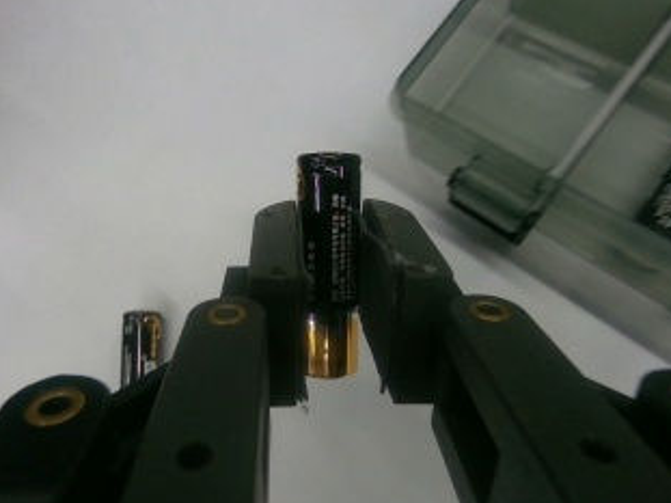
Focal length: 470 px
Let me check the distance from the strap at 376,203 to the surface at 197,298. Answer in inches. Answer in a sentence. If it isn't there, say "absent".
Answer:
absent
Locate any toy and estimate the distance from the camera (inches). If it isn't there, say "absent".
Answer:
absent
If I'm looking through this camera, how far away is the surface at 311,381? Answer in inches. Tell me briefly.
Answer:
Roughly 6.3 inches from the viewpoint.
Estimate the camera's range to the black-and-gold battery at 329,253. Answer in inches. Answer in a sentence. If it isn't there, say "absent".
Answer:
That's 3.7 inches.
